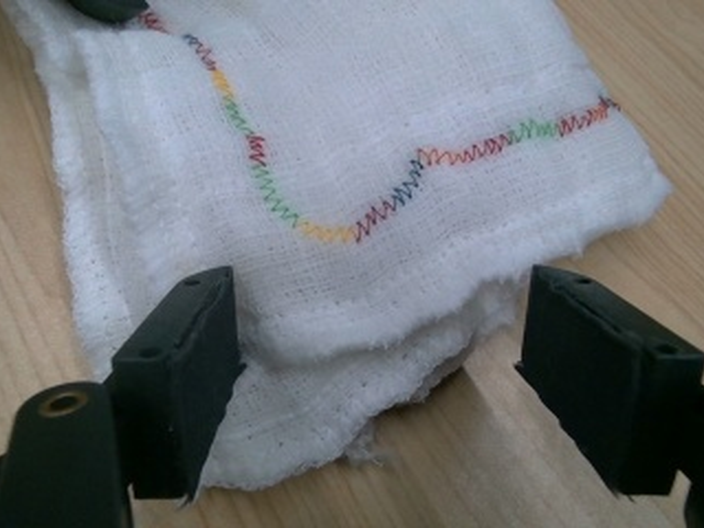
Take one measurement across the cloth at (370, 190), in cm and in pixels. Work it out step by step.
Physical span ≈ 14.2 cm
Opposite edges: (66, 258), (635, 131)
Span in pixels = √((635 - 66)² + (258 - 131)²) = 583 px
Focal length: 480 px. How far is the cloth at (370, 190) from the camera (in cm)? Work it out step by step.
Depth = focal length · physical span / span in pixels = 480 · 14.2 / 583 = 11.7 cm
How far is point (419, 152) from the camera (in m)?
0.11
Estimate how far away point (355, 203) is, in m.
0.10
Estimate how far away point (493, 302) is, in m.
0.10
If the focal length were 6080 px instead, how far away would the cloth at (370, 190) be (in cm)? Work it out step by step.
Depth = focal length · physical span / span in pixels = 6080 · 14.2 / 583 = 148.1 cm
